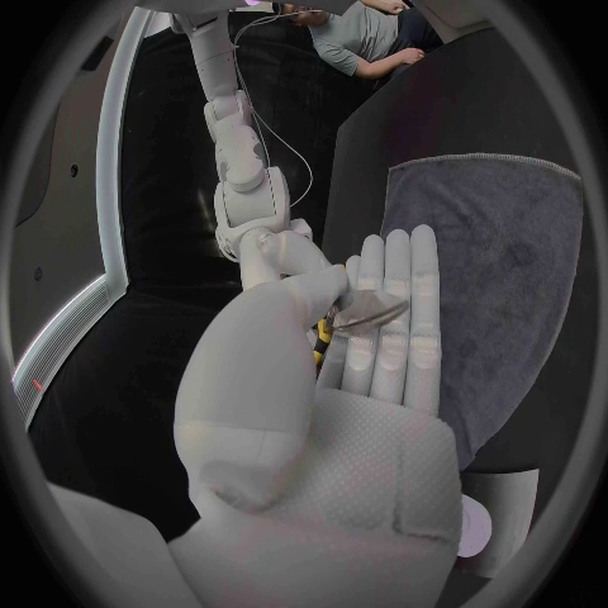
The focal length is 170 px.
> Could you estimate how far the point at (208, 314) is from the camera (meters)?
roughly 1.144 m
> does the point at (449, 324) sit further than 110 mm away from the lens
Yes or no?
yes
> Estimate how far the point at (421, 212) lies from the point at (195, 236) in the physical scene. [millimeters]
roughly 1378 mm
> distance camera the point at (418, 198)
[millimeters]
roughly 214 mm
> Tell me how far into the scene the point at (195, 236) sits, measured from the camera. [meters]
roughly 1.094 m
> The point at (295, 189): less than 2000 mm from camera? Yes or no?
yes
